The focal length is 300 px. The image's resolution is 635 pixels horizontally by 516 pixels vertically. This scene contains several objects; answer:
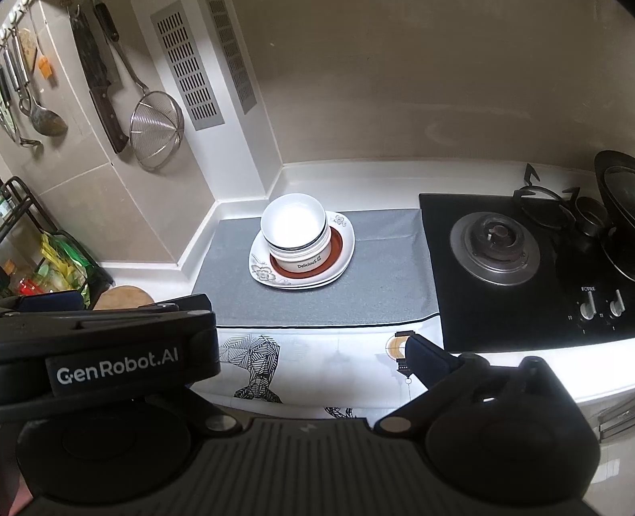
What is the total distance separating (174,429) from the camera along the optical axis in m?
0.051

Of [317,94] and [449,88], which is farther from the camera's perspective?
[317,94]

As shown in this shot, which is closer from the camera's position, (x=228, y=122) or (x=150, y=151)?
(x=150, y=151)

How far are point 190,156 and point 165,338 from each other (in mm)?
662

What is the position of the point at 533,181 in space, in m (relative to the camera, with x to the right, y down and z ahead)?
(0.574, -0.207, 0.628)

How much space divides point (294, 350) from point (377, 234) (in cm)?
29.6

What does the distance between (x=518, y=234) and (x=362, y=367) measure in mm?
401

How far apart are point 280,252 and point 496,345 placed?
40.4 cm

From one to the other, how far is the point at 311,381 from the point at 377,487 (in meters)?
0.424

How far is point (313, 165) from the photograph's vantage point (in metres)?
0.780

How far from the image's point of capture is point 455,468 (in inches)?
1.61

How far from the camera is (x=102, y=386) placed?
0.175 feet

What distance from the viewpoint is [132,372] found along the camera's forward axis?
0.063m

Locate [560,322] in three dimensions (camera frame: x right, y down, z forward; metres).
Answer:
(0.438, 0.112, 0.399)

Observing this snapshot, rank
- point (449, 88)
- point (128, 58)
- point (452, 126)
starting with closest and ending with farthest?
1. point (128, 58)
2. point (449, 88)
3. point (452, 126)

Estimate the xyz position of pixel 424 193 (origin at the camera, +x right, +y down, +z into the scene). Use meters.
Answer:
(0.262, -0.157, 0.692)

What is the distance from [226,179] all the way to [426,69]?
537 millimetres

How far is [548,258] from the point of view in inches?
19.33

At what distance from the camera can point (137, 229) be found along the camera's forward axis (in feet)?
1.765

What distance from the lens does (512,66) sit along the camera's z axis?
465 mm

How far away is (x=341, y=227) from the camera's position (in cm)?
61.6

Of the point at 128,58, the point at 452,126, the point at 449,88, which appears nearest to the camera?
the point at 128,58

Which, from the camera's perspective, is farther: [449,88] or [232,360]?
[449,88]
